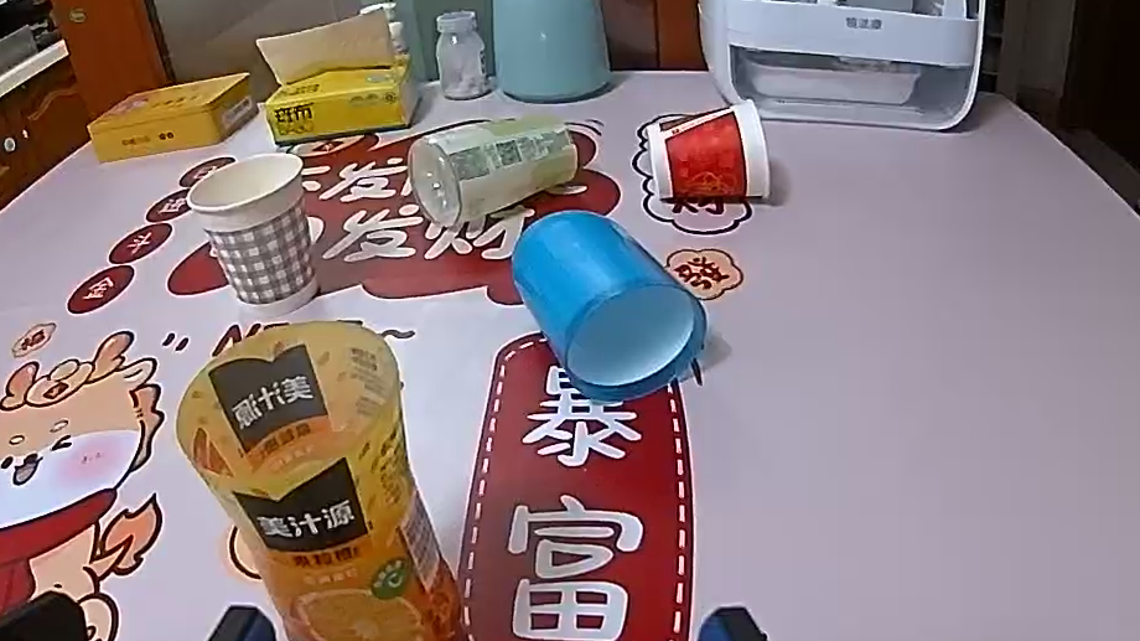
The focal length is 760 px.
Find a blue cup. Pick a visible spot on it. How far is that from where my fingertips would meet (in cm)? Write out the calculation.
Where the fingertips would meet: at (492, 627), depth: about 12.9 cm
Blue cup: at (623, 329), depth: about 34.5 cm
Forward = object depth - fingertip depth = 34.5 - 12.9 = 21.6 cm
Right of the fingertips: about 6.3 cm
Down from the fingertips: about -7.8 cm
Total distance = sqrt(forward^2 + right^2 + down^2) = sqrt(21.6^2 + 6.3^2 + (-7.8)^2) = 23.8 cm
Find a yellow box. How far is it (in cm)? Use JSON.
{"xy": [205, 110], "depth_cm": 71.0}
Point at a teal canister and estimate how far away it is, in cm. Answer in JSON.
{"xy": [548, 31], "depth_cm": 63.4}
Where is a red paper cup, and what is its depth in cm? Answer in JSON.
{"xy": [706, 155], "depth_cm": 46.8}
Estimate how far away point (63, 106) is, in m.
1.652
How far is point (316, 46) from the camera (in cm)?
64.3
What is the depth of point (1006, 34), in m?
2.170
